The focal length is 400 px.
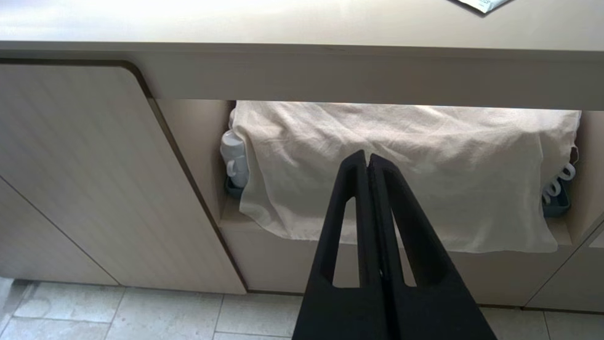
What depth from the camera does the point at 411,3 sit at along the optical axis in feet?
1.884

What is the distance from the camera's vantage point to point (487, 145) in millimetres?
789

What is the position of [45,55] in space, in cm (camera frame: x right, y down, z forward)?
(-36.1, -16.2, 60.9)

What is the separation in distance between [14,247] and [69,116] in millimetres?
688

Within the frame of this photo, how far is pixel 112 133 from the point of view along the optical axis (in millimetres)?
712

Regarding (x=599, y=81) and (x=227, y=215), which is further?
(x=227, y=215)

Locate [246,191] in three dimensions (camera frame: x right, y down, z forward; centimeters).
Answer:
(-12.3, 5.1, 92.8)

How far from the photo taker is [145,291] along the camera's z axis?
4.259 ft

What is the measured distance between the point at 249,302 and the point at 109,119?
29.65 inches

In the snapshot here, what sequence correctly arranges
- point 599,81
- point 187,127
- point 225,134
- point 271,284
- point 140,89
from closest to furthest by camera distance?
point 599,81
point 140,89
point 187,127
point 225,134
point 271,284

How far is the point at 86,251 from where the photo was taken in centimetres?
111.2

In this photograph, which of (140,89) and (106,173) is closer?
(140,89)

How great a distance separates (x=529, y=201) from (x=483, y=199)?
90 millimetres

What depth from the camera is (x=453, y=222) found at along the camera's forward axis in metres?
0.869

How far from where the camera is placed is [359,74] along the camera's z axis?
550 millimetres

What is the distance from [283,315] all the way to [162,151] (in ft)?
2.264

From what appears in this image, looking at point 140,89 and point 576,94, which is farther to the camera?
point 140,89

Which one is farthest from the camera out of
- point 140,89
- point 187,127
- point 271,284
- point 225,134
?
point 271,284

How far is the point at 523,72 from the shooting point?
51.1cm

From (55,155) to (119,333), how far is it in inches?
26.74

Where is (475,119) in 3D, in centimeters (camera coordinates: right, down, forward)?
(36.0, -10.3, 81.6)

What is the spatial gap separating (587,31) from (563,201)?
477 mm

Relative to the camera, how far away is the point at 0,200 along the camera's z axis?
95.6 cm
